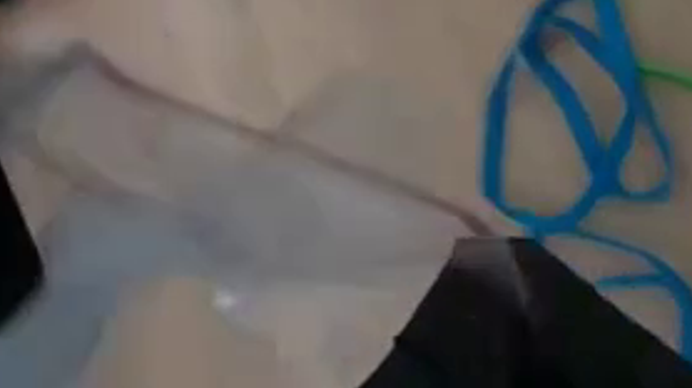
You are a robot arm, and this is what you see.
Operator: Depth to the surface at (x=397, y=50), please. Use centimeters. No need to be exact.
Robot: 29
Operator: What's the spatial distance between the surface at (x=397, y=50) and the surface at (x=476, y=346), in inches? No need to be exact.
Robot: 9
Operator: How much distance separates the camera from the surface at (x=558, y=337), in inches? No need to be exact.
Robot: 3
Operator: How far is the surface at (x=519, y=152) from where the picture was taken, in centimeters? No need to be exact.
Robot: 25
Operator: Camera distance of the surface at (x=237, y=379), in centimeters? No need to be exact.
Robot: 33
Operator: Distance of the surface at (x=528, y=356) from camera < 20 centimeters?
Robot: yes
